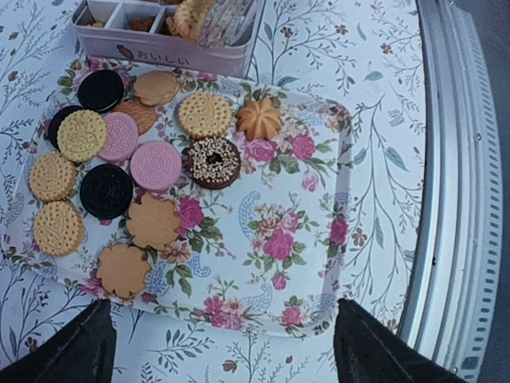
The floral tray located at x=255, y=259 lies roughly 148 millimetres from the fingertips.
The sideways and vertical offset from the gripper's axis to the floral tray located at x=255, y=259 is 25 millimetres to the right and 83 millimetres down.
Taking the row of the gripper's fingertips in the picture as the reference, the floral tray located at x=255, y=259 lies above it.
